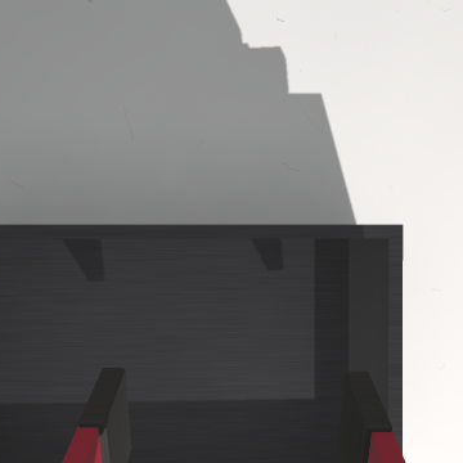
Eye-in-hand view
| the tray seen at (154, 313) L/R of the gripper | Left. |
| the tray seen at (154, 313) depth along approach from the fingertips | 4.5 centimeters. |
